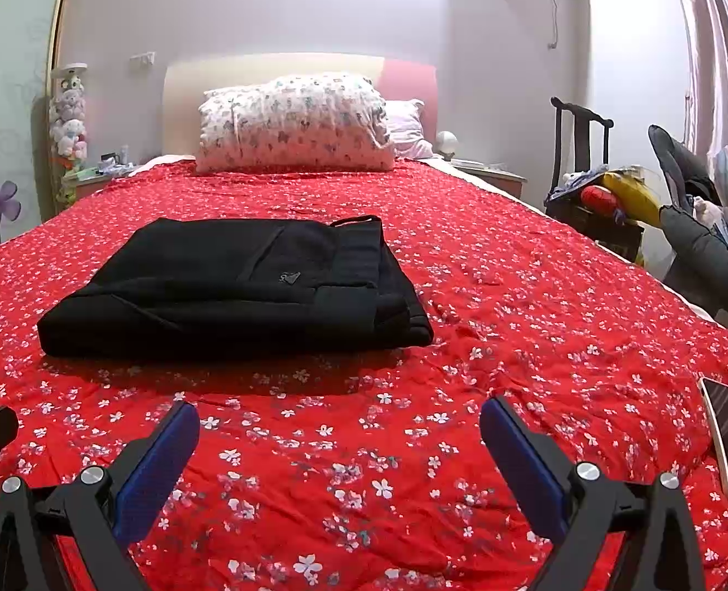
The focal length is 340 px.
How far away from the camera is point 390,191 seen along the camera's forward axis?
0.842 meters

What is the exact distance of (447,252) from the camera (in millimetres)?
464

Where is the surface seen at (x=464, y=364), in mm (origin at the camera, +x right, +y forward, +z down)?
(74, 240, 50)

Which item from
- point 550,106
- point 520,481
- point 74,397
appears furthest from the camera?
point 550,106

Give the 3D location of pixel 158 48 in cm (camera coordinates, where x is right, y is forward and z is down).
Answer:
(-114.7, 129.1, -145.4)

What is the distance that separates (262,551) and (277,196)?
2.453ft

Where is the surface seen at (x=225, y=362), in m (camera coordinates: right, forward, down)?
(-0.100, 0.228, 0.048)

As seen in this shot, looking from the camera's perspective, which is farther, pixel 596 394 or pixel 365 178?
pixel 365 178

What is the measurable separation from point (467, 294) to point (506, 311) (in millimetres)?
47

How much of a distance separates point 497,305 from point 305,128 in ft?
3.072

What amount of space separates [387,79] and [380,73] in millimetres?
52

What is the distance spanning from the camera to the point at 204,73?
1.381 m

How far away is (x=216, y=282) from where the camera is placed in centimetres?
23.0

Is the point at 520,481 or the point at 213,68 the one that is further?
the point at 213,68

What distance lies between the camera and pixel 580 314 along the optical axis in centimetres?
34.0

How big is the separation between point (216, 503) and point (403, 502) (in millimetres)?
82

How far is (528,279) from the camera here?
1.363 ft

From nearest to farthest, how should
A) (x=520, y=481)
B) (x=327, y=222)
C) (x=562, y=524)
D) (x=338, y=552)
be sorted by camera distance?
(x=562, y=524) < (x=520, y=481) < (x=338, y=552) < (x=327, y=222)

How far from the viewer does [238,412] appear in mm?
184

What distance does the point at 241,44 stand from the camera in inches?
55.26

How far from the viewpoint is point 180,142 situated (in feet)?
4.887

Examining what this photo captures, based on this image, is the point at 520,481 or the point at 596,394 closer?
the point at 520,481

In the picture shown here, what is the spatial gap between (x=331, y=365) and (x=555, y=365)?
0.180 m
